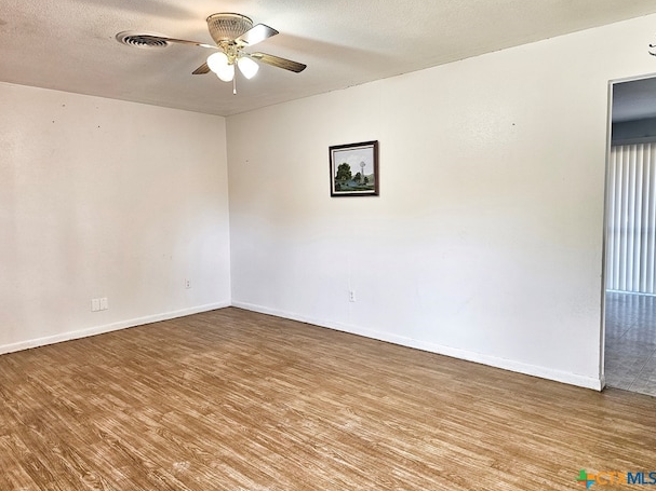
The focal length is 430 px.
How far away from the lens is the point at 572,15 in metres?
2.71

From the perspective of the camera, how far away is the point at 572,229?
311 cm

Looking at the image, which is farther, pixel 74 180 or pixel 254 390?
pixel 74 180

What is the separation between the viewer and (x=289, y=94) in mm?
4622

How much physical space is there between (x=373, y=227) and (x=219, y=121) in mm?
2777

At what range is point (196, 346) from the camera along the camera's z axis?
4170 millimetres

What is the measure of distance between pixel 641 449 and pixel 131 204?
4.97 meters

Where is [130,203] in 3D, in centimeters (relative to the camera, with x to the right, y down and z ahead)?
(-226, -48, 488)

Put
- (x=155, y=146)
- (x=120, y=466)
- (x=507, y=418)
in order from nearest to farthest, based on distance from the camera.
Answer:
(x=120, y=466) < (x=507, y=418) < (x=155, y=146)

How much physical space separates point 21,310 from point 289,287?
2720 millimetres

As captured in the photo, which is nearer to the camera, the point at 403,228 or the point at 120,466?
the point at 120,466

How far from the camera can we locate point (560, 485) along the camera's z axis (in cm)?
201

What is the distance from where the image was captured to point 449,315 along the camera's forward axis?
380cm

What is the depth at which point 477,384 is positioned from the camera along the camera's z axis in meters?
3.18

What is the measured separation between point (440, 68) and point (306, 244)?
7.61 feet

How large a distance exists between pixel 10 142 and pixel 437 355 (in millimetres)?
4434

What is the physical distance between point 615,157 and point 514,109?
14.8ft

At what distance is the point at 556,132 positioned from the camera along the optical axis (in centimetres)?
313

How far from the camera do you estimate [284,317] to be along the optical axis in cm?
522

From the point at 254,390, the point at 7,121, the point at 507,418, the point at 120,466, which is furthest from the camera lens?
the point at 7,121

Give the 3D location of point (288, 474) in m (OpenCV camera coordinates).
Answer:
(-0.20, 1.15, 2.14)

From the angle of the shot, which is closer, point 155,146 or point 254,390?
point 254,390

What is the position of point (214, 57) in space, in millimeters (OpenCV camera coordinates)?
(-674, -1116, 2530)
